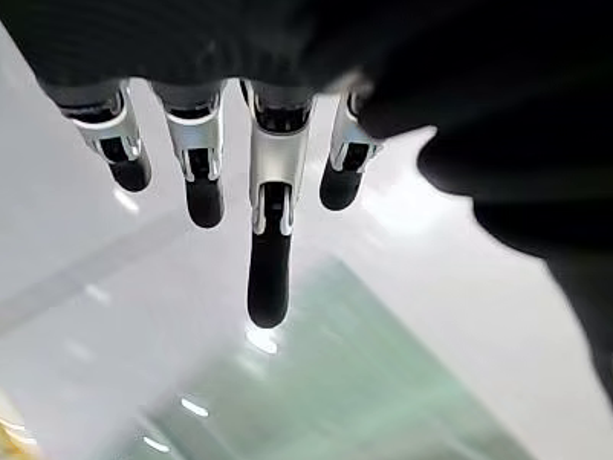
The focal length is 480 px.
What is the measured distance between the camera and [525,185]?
0.091 meters

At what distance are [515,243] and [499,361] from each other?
972 millimetres

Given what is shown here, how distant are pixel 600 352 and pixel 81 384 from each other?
0.584m

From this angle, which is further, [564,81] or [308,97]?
[308,97]

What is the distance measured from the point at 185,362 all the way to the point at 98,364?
0.121m

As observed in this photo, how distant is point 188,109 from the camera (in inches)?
4.76

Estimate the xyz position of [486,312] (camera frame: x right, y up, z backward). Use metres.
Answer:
(0.371, -0.175, -1.029)

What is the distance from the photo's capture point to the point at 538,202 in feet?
0.314

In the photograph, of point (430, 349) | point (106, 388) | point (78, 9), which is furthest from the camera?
point (430, 349)

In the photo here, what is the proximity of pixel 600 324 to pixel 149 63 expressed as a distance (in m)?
0.120

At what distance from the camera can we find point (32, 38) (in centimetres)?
6.8

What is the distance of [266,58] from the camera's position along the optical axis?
7.3cm

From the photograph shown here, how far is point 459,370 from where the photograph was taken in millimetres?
923

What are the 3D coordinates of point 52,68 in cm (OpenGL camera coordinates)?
(-3.9, 2.5, -7.4)

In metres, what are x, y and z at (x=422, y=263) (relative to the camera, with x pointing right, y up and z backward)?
(0.234, -0.072, -1.006)

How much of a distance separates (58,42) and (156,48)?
0.013m

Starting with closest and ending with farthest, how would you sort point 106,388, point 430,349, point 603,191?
point 603,191 < point 106,388 < point 430,349

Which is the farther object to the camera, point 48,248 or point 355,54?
point 48,248

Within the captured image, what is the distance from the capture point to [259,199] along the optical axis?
143mm

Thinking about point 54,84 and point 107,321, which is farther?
point 107,321

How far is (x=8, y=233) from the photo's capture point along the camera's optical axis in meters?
0.616

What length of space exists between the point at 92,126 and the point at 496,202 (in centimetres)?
9.4

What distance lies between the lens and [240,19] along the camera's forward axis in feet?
0.215
